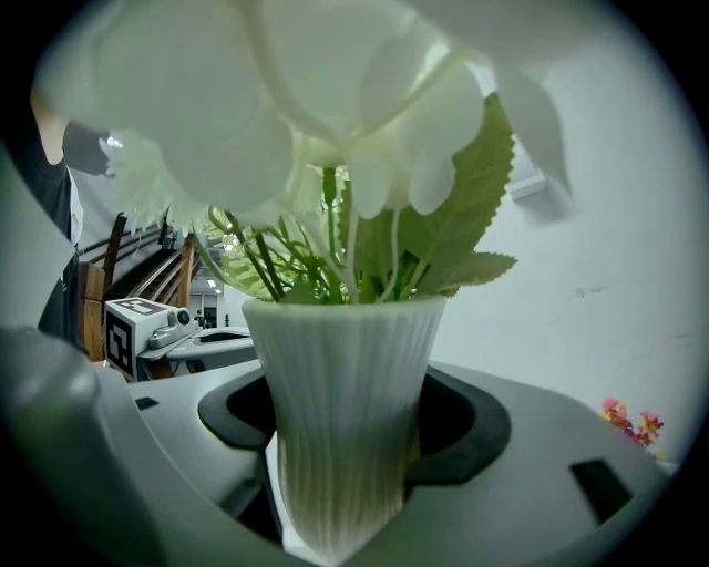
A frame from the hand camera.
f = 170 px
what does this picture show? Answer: it's a close-up wrist camera view of a white vase of pale flowers and green leaves, with a room in the background.
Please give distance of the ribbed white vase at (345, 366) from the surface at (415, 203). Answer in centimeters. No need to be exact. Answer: 7
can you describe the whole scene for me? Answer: a ribbed white vase holding pale flowers and green leaves stands in the middle, close to the camera, with grey and black gripper parts around it. behind it on the left there's a white box with a black and white marker pattern, some wooden beams and part of a person in dark clothes. on the right there's a plain pale wall with a few pink flowers low down.
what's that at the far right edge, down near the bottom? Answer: it's a small bunch of pink and red flowers.
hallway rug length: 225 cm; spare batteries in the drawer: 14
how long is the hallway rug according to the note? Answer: the hallway rug is 225 cm long.
